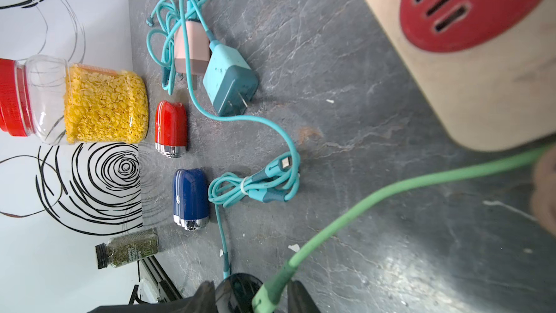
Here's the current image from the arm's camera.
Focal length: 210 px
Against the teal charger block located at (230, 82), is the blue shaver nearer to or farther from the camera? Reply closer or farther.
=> farther
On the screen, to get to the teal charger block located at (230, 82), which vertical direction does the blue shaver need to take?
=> up
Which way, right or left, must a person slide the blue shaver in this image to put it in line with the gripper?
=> right
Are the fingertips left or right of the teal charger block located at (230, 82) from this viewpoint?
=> right
